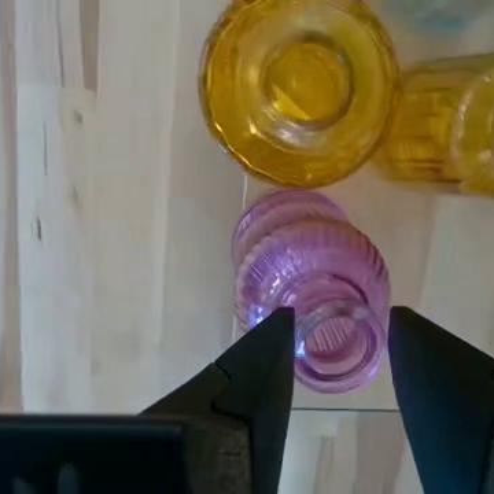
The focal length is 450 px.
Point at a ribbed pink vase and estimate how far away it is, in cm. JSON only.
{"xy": [308, 261], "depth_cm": 14.4}
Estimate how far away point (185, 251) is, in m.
0.288
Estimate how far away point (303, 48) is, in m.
0.135
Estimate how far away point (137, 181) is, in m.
0.273
